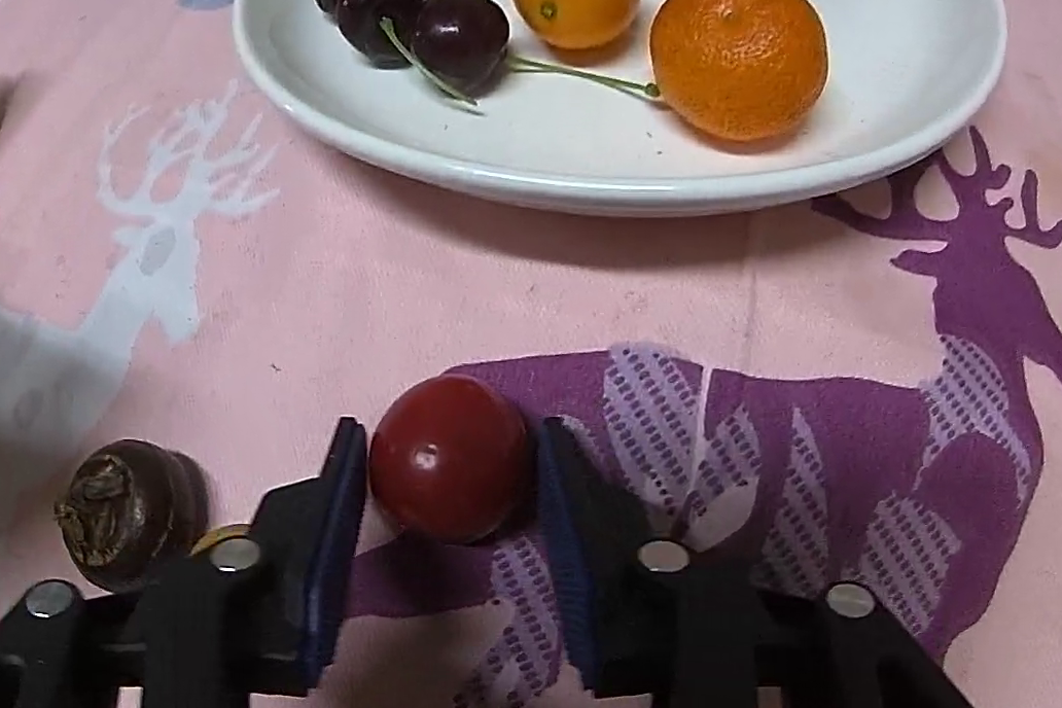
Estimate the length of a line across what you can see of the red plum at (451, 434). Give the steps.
Actual span ≈ 3.2 cm
Endpoints: (451, 374), (451, 544)
Apparent span = 544 - 374 = 170 px
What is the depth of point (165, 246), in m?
0.184
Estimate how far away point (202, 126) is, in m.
0.211
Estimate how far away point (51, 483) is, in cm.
14.8
